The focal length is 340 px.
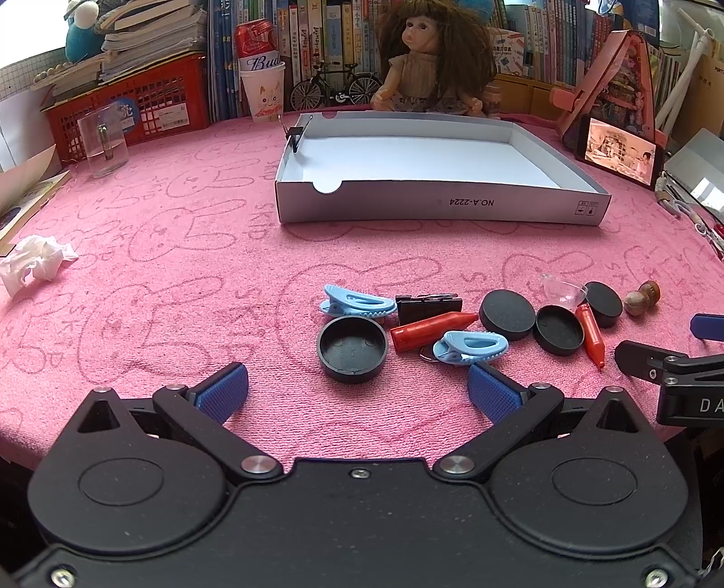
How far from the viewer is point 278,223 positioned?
0.258 metres

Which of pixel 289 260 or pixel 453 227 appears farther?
pixel 453 227

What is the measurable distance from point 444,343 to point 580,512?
4.81 inches

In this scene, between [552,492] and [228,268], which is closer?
[552,492]

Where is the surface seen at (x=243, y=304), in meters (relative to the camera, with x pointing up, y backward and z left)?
(-0.011, -0.193, 0.069)

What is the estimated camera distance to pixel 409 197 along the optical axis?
0.243m

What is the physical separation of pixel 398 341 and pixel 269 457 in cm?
11.0

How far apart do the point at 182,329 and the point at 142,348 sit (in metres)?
0.028

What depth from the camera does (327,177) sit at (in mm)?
312

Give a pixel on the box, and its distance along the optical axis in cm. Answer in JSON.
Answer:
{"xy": [440, 203], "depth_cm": 24.8}

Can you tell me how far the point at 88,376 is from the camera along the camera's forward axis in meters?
0.147

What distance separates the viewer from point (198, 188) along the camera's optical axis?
316 mm

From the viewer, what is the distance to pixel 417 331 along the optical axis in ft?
0.542

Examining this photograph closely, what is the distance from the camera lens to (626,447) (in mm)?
52

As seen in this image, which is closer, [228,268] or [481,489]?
[481,489]

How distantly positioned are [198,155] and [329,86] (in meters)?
0.290

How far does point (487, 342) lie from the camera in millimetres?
160

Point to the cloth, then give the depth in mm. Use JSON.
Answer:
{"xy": [180, 253], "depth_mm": 231}

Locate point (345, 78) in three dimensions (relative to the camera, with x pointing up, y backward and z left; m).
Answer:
(0.387, -0.549, 0.026)
